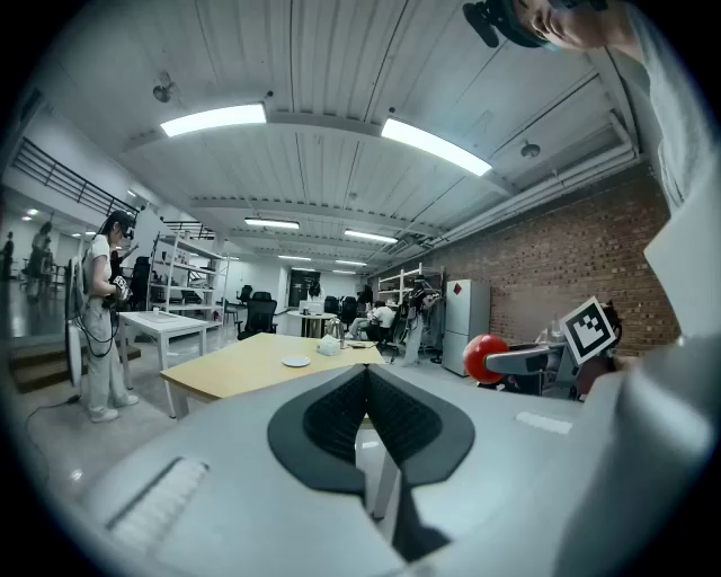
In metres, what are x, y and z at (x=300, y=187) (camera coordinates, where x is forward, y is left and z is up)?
(2.509, 1.029, 1.618)

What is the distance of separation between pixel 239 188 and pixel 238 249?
3.248 metres

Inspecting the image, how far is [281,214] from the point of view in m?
3.439

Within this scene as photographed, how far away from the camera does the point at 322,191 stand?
8.552 feet

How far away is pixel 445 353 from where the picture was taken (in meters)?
2.562

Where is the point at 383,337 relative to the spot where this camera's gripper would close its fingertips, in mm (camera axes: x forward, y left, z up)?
(3281, -432, -1033)

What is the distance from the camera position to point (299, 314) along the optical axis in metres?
2.988

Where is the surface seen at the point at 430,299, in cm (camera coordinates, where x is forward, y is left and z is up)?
(295.6, -124.8, -26.1)

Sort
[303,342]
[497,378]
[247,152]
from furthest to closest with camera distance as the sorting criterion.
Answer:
[247,152] > [303,342] > [497,378]

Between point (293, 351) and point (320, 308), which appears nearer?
point (293, 351)

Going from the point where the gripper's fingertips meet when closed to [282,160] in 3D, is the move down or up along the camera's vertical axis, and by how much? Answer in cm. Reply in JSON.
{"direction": "up", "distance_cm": 173.4}

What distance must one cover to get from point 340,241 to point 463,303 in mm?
3712

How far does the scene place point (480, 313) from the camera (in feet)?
7.489

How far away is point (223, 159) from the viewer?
1.659 m

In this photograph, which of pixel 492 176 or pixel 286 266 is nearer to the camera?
pixel 492 176

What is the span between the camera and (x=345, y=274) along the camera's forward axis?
19.270 ft

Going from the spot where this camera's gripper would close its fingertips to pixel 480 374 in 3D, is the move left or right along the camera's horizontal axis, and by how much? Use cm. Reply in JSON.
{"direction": "right", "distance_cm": 17.2}

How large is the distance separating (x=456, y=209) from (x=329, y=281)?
4.275 metres

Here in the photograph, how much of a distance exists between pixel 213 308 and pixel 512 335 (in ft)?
19.536

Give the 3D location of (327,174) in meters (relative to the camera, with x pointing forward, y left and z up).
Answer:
(2.194, 0.508, 1.615)

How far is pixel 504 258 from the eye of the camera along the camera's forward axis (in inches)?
87.08

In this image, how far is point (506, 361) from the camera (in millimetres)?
178

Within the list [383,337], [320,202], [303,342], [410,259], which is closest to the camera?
[303,342]

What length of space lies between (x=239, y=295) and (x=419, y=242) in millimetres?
5674

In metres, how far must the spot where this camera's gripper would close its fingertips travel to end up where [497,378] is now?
0.231

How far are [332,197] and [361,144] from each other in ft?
4.182
